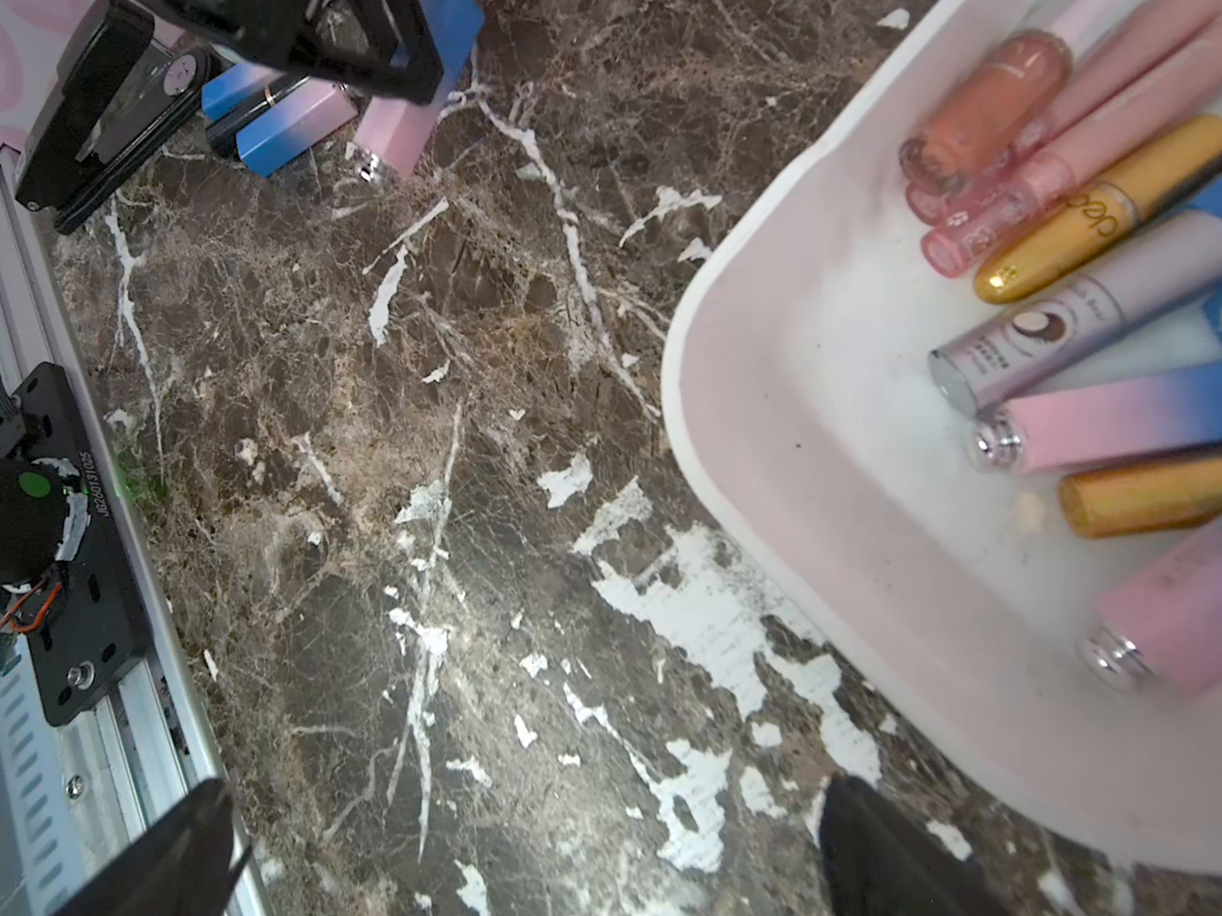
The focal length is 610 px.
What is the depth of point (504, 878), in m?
0.23
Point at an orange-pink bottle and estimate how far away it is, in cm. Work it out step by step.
Location: (1020, 77)
Edge pixels: (1003, 43), (1055, 94)
Span in the image = sqrt((1055 - 1003)^2 + (94 - 43)^2) = 73 px
Physical span ≈ 2.1 cm
Distance from the camera = focal length * physical span / span in the image = 610 * 2.1 / 73 = 17.5 cm
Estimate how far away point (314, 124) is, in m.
0.34
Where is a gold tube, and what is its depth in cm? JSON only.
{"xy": [1166, 494], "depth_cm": 16.7}
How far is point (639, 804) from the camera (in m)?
0.21
